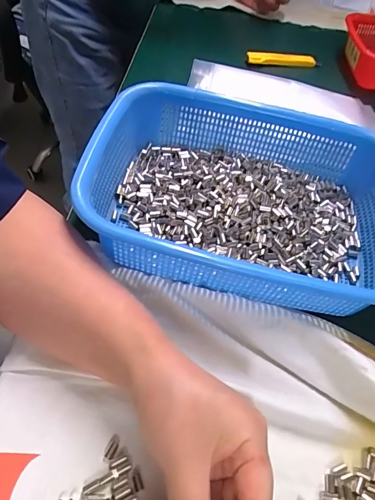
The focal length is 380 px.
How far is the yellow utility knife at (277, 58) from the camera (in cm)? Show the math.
Edge pixels: (245, 58), (316, 60)
True size parallel to the image plane ≈ 11.0 cm
Apparent size = √((316 - 245)² + (60 - 58)²) = 71 px
Depth = focal length · true size / apparent size = 380 · 11.0 / 71 = 58.9 cm
